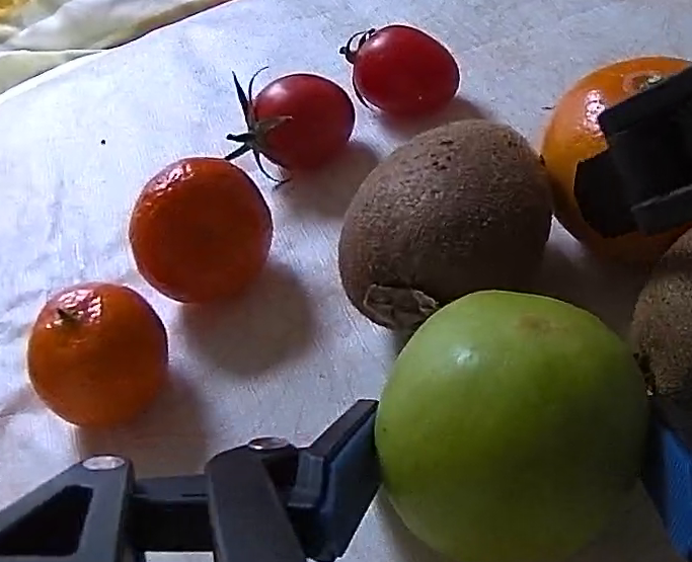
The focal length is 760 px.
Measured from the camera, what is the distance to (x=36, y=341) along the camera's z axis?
177 millimetres

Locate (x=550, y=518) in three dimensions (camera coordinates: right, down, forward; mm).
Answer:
(32, 39, 115)

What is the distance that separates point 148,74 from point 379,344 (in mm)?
181

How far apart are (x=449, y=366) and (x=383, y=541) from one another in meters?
0.06

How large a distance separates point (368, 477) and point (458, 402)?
2.6 cm

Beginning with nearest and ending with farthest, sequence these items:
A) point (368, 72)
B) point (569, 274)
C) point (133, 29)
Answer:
point (569, 274) → point (368, 72) → point (133, 29)

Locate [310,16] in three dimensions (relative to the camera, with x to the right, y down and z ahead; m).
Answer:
(-0.018, -0.114, 0.316)

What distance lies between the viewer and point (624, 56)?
0.26m

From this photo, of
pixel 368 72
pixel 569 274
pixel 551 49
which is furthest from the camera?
pixel 551 49

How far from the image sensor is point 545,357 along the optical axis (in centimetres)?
11.7

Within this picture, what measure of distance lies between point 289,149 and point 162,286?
62 mm

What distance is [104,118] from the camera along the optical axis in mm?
292

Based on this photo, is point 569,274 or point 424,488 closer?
point 424,488

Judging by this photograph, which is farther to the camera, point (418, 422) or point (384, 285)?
point (384, 285)

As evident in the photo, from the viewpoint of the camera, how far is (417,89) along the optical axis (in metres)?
0.24

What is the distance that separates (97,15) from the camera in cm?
73.9

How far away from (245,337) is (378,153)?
0.256ft

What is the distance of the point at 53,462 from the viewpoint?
0.19m

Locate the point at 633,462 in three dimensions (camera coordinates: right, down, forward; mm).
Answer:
(48, 31, 119)

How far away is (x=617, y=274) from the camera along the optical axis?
0.615ft

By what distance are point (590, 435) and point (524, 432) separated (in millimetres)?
11

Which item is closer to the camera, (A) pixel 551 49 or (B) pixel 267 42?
(A) pixel 551 49

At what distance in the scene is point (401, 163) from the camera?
178mm
